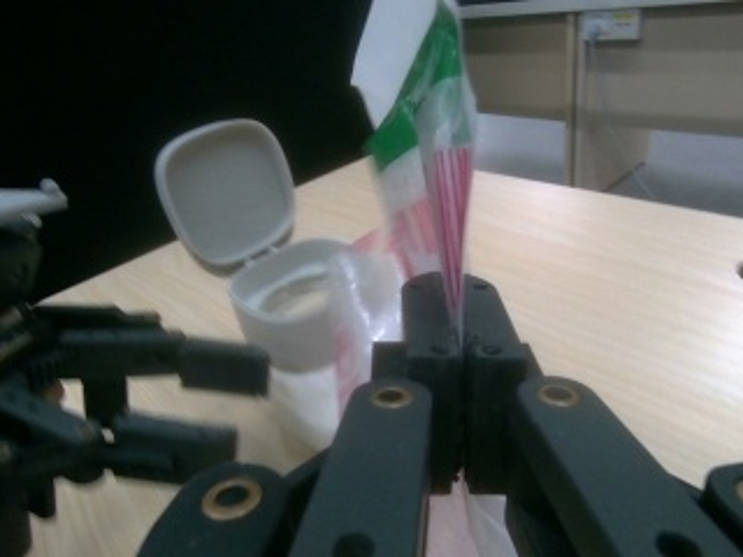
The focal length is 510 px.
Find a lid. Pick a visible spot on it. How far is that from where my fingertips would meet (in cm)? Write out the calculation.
Where the fingertips would meet: at (436, 307), depth: about 11.2 cm
Lid: at (224, 182), depth: about 28.4 cm
Forward = object depth - fingertip depth = 28.4 - 11.2 = 17.2 cm
Right of the fingertips: about -10.6 cm
Down from the fingertips: about -6.1 cm
Straight-line distance = sqrt(forward^2 + right^2 + down^2) = sqrt(17.2^2 + (-10.6)^2 + (-6.1)^2) = 21.1 cm
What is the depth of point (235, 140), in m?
0.283
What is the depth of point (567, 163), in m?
1.743
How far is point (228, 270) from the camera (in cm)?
29.4
